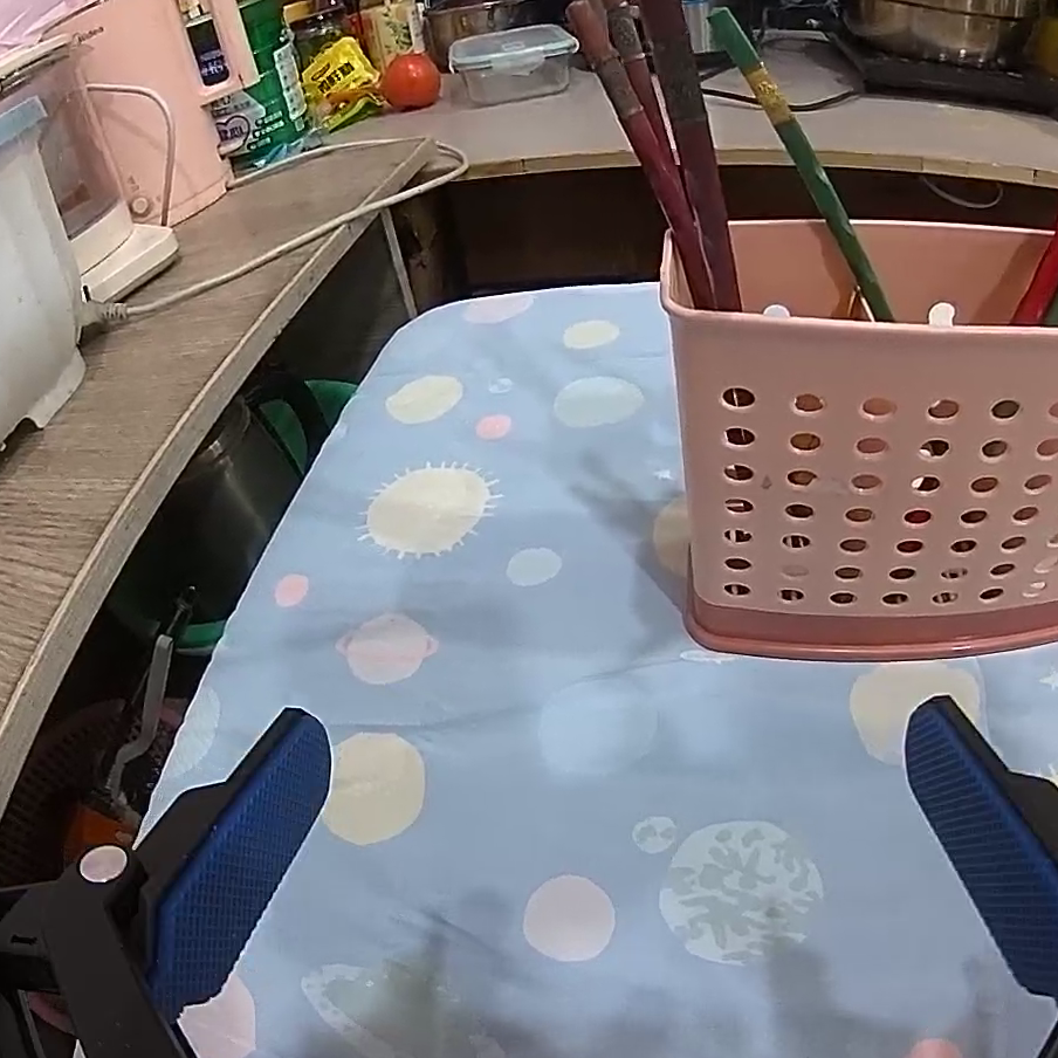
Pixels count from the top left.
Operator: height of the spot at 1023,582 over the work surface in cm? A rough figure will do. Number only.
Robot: 4
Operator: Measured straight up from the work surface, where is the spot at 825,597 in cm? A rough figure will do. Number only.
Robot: 3
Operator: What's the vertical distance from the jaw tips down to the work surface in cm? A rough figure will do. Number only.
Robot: 12
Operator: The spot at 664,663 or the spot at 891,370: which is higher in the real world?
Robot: spot at 891,370
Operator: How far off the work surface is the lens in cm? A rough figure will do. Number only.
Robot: 24
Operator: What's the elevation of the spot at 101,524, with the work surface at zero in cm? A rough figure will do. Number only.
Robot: 7
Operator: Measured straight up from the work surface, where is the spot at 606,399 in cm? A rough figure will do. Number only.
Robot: 0
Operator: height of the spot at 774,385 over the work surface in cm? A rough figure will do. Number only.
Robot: 12
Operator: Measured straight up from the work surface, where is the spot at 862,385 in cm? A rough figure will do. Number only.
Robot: 12
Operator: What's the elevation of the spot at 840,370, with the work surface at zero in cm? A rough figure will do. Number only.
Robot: 13
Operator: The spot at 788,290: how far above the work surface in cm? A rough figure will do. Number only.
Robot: 12
